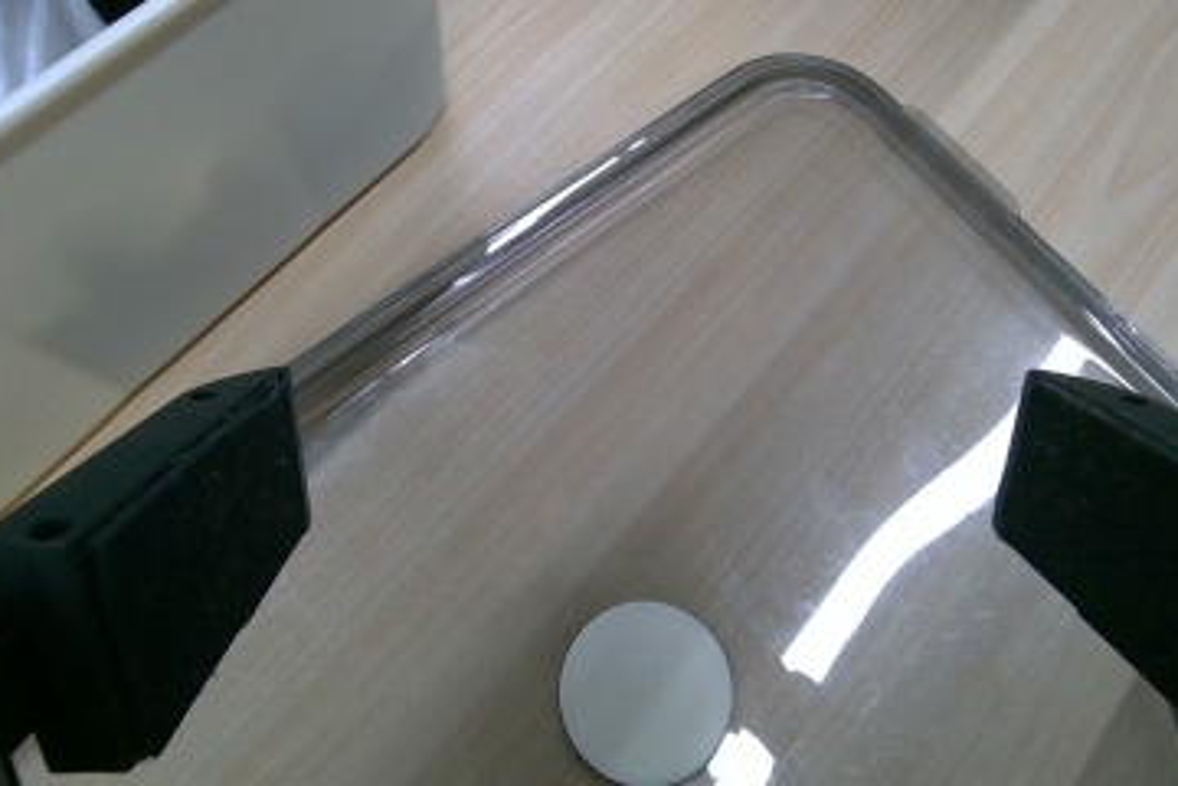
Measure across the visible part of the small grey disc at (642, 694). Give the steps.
True span ~ 3.4 cm
Endpoints: (561, 694), (731, 694)
Span in the image = 731 - 561 = 170 px
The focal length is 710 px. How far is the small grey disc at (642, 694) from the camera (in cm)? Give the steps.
Depth = focal length * true span / span in the image = 710 * 3.4 / 170 = 14.2 cm
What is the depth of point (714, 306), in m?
0.17
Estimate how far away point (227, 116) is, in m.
0.12
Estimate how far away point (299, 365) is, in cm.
16.2
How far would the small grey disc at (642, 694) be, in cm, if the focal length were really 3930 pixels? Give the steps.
Depth = focal length * true span / span in the image = 3930 * 3.4 / 170 = 78.6 cm
